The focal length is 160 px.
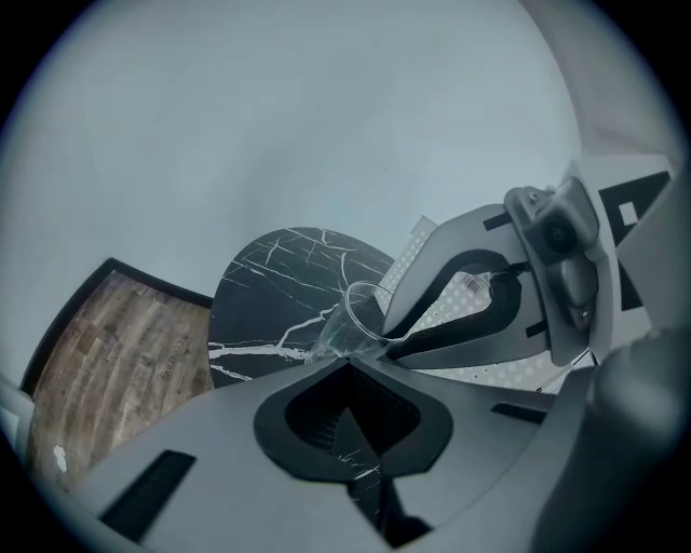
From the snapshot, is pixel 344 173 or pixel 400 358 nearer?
pixel 400 358

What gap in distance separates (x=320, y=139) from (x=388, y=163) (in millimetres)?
252

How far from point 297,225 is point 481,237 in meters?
0.621

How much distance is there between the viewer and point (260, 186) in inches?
19.22

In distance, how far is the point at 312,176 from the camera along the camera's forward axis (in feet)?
1.648

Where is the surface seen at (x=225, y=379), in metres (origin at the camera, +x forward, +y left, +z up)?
(0.133, 0.130, -0.109)

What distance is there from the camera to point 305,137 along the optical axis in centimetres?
41.8

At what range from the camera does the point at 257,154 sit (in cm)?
42.1

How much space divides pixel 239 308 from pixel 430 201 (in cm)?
76.1

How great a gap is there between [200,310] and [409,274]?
122.9 centimetres

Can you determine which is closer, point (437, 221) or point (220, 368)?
point (220, 368)

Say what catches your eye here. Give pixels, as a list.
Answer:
- clear cup (363, 317)

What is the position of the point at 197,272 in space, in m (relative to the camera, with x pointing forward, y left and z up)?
(0.642, 0.743, 0.026)

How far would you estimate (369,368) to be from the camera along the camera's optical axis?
9.1 cm

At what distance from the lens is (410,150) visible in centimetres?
48.5

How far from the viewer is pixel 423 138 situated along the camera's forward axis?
0.459 meters

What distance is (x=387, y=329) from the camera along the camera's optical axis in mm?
105

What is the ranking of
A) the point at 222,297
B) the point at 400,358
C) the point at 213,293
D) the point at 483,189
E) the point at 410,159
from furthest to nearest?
1. the point at 213,293
2. the point at 483,189
3. the point at 410,159
4. the point at 222,297
5. the point at 400,358
